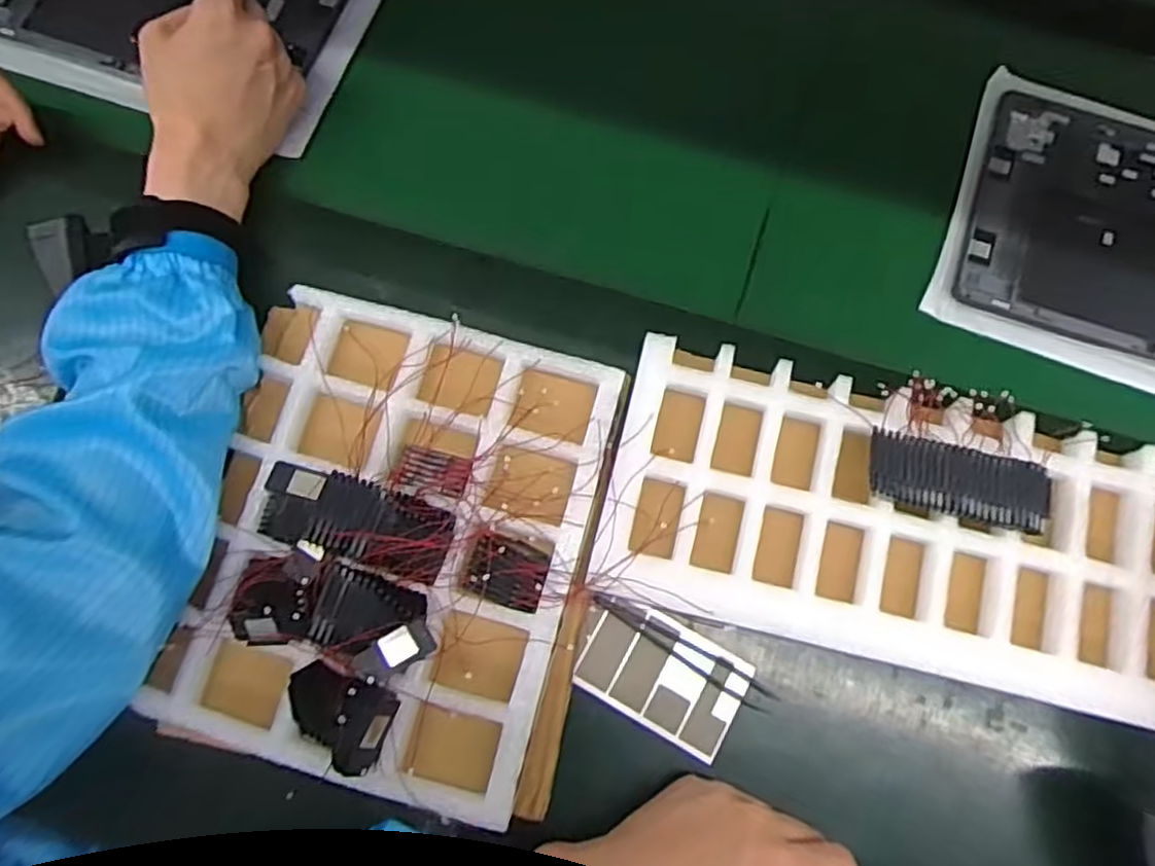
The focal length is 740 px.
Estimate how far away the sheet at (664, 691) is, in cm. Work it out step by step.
Edge pixels: (584, 625), (735, 716)
Physical size ≈ 9.9 cm
Size in pixels = sqrt((735 - 584)^2 + (716 - 625)^2) = 176 px
Depth = focal length * physical size / size in pixels = 740 * 9.9 / 176 = 41.6 cm
